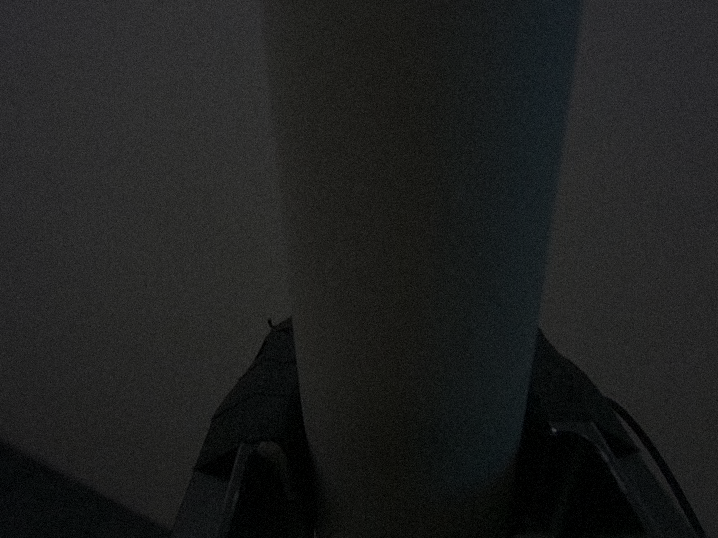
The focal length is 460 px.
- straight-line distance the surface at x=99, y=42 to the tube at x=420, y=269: 0.444 metres
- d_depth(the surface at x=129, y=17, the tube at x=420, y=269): 0.317 metres
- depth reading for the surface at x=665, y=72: 0.323 metres
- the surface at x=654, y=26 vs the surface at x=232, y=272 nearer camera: the surface at x=654, y=26
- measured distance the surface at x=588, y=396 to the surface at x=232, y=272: 0.379 metres
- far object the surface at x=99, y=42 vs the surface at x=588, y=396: the surface at x=99, y=42
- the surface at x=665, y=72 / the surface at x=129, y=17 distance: 0.417 metres
